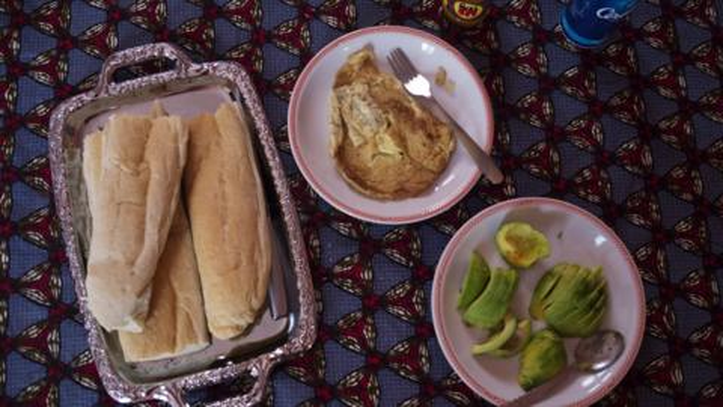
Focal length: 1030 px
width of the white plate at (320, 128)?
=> 9.2in
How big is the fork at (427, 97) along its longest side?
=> 7.7in
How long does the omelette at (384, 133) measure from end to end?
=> 6.8in
